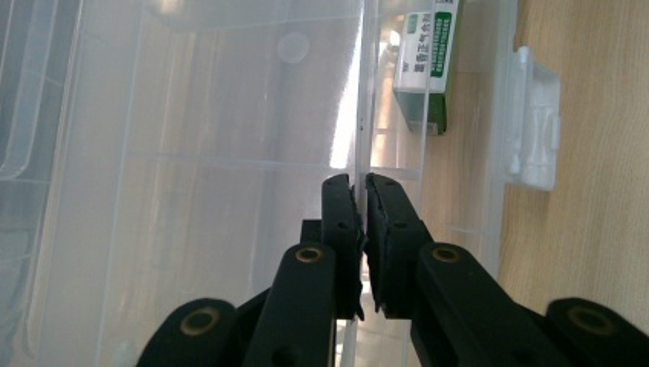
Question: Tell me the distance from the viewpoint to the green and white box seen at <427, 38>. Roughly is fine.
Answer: The camera depth at the green and white box seen at <427, 38> is 7 inches.

